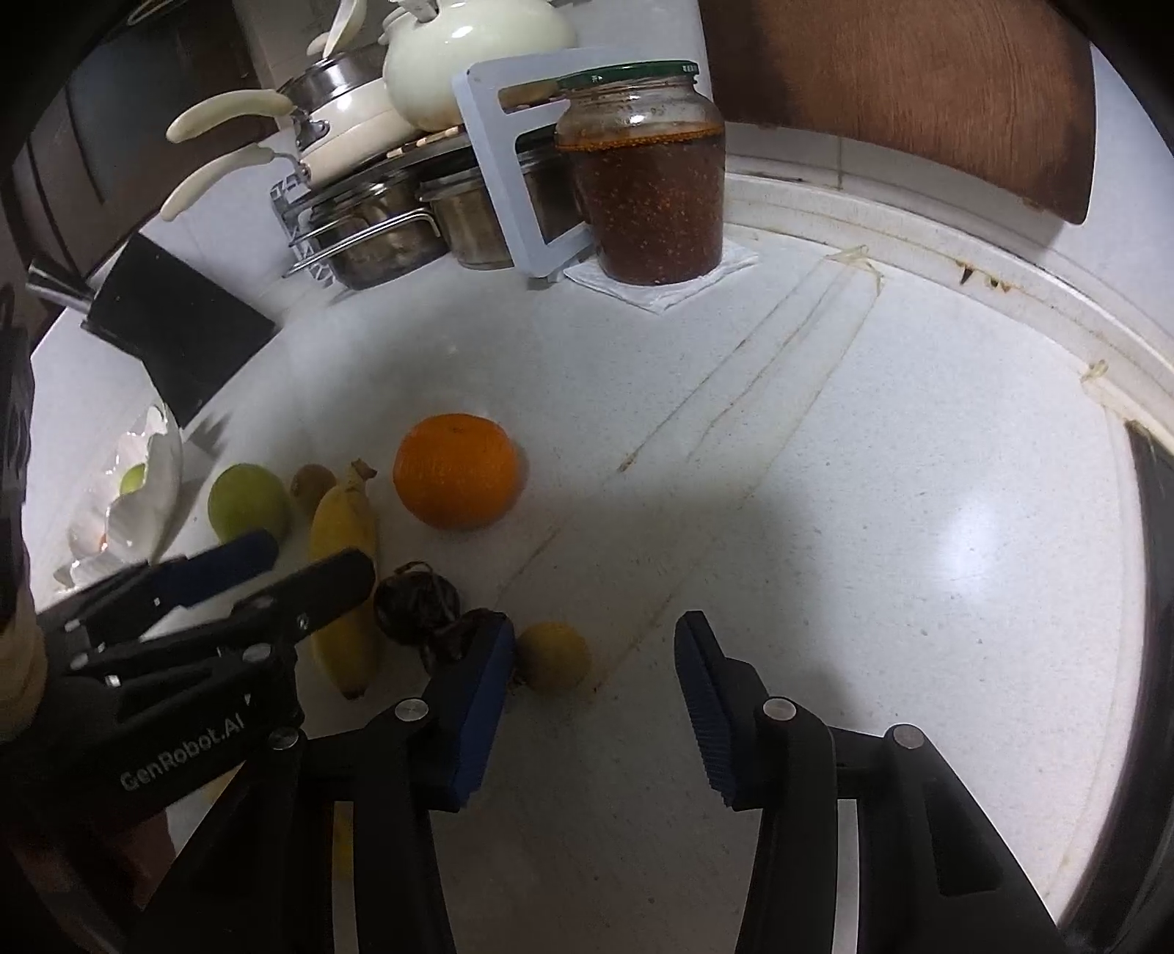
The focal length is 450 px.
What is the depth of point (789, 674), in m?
0.12
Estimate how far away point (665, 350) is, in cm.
22.0
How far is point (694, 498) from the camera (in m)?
0.16
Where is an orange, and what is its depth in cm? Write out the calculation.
Pixel: (458, 468)
Edges: (454, 529), (458, 413)
Size in pixels = √((458 − 454)² + (529 − 413)²) = 116 px
Physical size ≈ 4.3 cm
Depth = focal length × physical size / size in pixels = 450 × 4.3 / 116 = 16.7 cm
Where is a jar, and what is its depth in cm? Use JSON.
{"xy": [642, 140], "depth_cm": 17.8}
